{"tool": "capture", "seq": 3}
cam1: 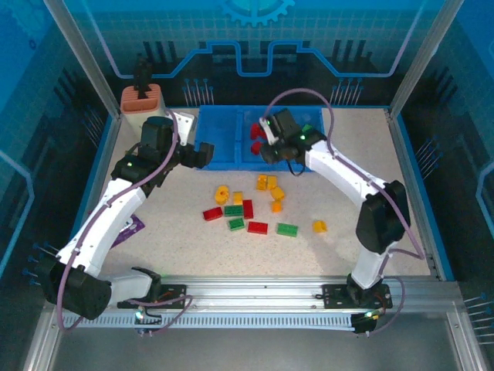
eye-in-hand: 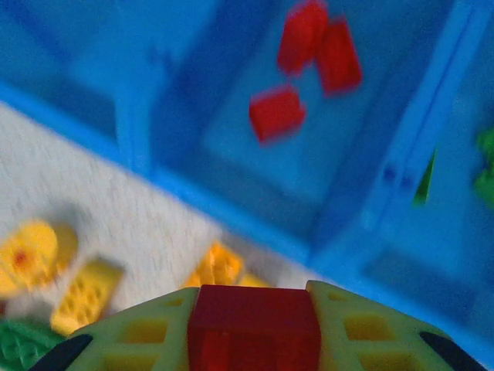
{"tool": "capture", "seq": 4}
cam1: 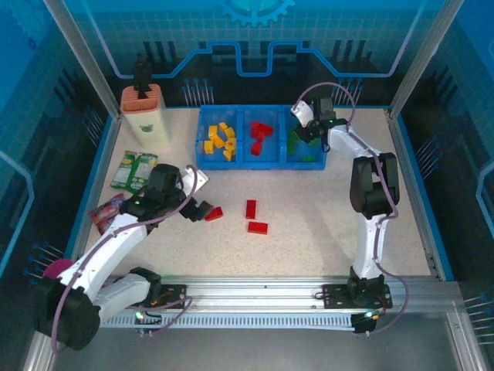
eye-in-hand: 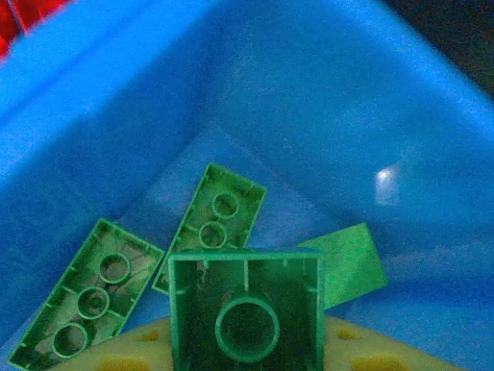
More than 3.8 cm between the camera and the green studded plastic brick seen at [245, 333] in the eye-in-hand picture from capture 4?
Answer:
yes
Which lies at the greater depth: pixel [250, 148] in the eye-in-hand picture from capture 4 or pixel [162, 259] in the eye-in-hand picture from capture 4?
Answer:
Pixel [250, 148] in the eye-in-hand picture from capture 4 is deeper.
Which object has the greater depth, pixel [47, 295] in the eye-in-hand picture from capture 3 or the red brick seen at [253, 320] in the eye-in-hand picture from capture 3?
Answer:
Pixel [47, 295] in the eye-in-hand picture from capture 3, by depth.
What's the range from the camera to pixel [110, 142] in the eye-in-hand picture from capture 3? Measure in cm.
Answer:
I'd say 22.5 cm.
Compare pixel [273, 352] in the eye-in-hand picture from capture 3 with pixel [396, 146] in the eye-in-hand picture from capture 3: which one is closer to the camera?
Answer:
I'd say pixel [273, 352] in the eye-in-hand picture from capture 3.
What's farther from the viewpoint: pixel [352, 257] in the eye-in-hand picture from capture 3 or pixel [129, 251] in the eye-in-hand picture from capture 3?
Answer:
That would be pixel [129, 251] in the eye-in-hand picture from capture 3.
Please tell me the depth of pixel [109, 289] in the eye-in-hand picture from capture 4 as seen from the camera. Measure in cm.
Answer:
Roughly 16.0 cm.
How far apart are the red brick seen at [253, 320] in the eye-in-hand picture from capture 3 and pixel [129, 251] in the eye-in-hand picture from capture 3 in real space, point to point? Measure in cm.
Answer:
22.1 cm
